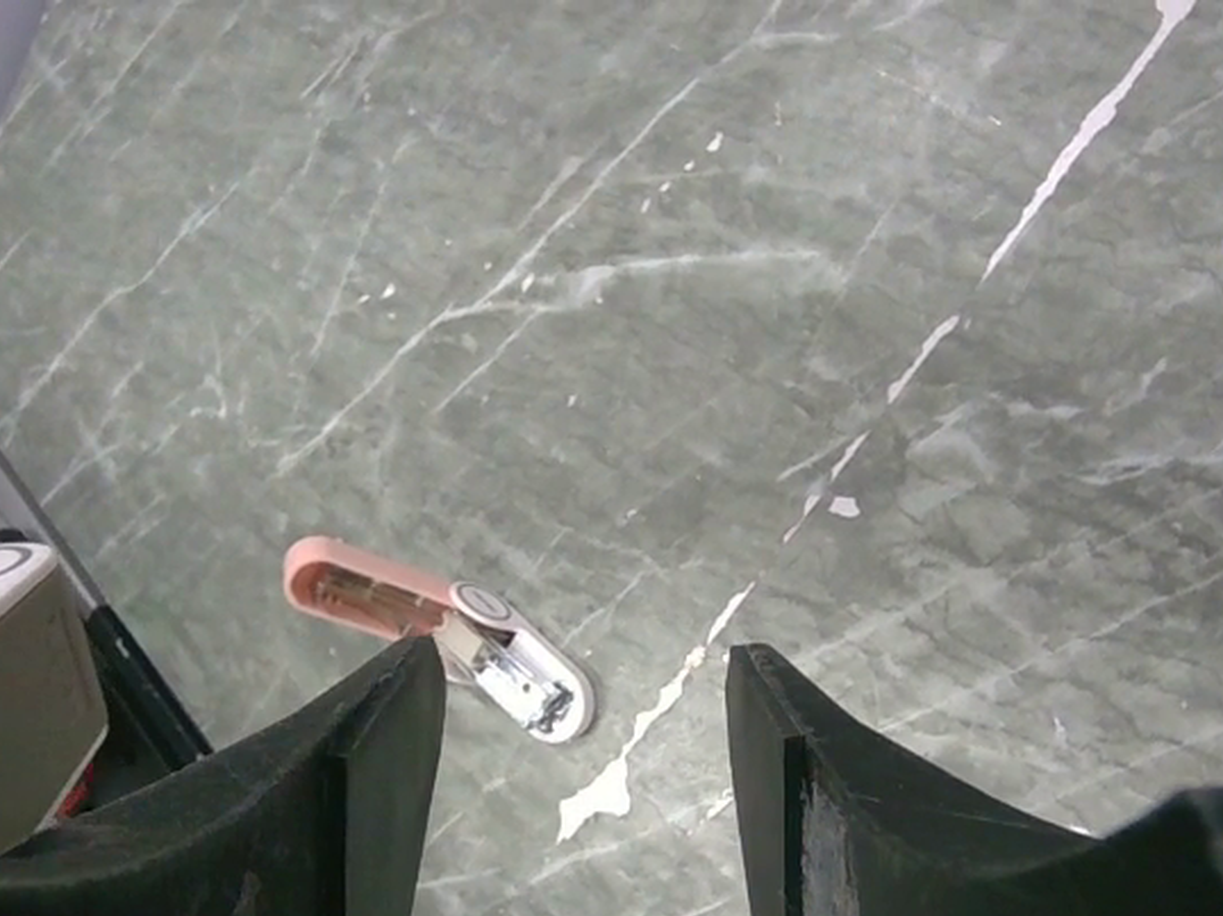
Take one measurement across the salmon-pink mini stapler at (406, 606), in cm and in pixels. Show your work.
Actual size ≈ 11.2 cm
Endpoints: (294, 545), (593, 708)
Size in pixels = √((593 - 294)² + (708 - 545)²) = 341 px
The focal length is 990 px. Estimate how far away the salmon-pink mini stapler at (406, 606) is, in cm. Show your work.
Distance from the camera = focal length × actual size / size in pixels = 990 × 11.2 / 341 = 32.5 cm
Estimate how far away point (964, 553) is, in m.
0.281
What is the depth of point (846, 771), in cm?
8.9
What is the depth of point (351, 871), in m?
0.100
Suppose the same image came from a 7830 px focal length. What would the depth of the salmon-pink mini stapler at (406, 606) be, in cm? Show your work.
Distance from the camera = focal length × actual size / size in pixels = 7830 × 11.2 / 341 = 257.2 cm
